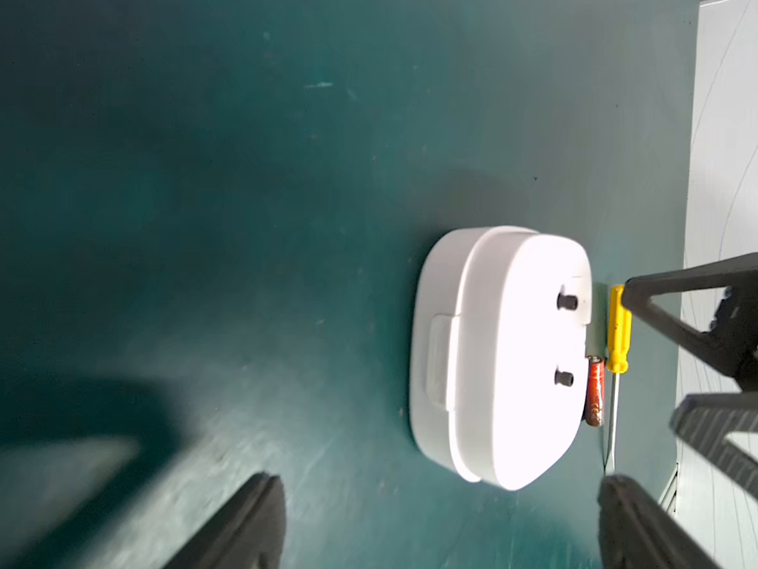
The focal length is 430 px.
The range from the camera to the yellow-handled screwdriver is 34.4 centimetres.
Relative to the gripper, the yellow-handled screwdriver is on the right.
